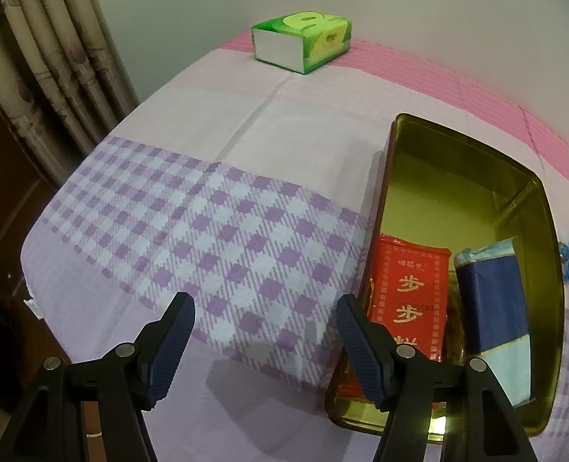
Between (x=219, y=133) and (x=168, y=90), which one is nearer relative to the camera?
(x=219, y=133)

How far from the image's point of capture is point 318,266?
0.186m

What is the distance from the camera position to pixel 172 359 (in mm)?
80

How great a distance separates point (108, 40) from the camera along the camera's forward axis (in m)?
0.564

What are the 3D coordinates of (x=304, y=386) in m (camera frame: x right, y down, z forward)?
(0.014, 0.097, 0.146)

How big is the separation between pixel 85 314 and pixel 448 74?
60.0 centimetres

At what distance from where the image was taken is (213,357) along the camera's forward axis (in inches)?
6.12

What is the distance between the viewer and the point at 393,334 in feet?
0.435

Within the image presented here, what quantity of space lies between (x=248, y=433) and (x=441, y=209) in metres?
0.230

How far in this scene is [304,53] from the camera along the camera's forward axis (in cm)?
29.7

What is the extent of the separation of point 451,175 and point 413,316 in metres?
0.168

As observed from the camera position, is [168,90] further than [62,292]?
Yes

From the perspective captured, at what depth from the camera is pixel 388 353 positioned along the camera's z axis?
0.075 meters

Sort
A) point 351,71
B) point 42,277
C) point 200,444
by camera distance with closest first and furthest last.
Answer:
point 200,444 → point 42,277 → point 351,71

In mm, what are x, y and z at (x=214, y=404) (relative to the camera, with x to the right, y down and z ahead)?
(-42, 110, 140)

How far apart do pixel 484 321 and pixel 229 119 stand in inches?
11.62

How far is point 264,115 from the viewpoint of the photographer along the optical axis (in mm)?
274

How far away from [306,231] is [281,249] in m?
0.023

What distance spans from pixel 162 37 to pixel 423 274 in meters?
0.796

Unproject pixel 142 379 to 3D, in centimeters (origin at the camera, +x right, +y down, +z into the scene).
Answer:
(-4.0, 4.4, 6.1)

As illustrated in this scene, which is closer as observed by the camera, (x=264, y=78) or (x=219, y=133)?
(x=219, y=133)

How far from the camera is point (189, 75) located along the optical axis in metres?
0.337

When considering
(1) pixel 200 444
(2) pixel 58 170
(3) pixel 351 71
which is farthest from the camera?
(2) pixel 58 170
